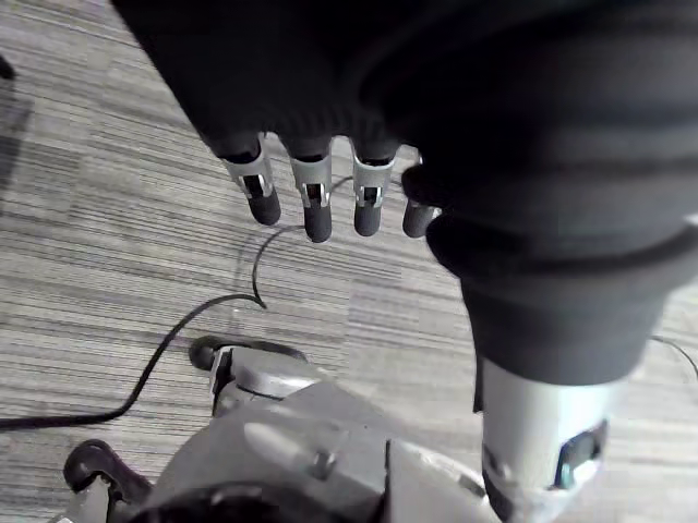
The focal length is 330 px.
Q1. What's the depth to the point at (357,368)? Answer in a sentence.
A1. I'd say 616 mm.

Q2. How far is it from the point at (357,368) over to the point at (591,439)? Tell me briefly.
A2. Somewhere around 544 mm.

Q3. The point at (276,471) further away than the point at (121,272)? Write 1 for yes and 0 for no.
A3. 0

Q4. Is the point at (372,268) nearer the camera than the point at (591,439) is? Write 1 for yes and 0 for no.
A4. 0

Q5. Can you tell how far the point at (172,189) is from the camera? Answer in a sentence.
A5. It's about 552 mm away.

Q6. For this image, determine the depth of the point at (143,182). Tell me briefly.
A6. About 542 mm from the camera.

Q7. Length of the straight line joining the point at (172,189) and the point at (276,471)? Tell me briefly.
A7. 560 mm or so.

